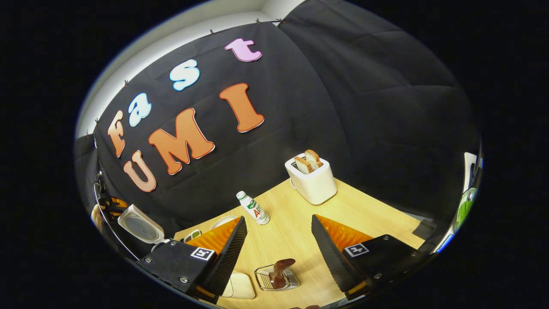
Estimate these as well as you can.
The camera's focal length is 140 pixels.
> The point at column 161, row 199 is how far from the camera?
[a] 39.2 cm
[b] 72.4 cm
b
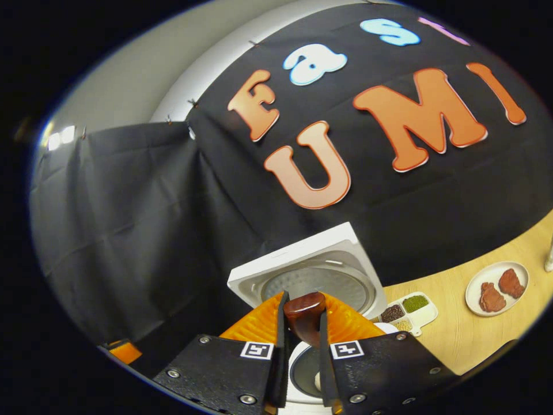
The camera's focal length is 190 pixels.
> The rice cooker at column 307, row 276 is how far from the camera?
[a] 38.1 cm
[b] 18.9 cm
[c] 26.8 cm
c
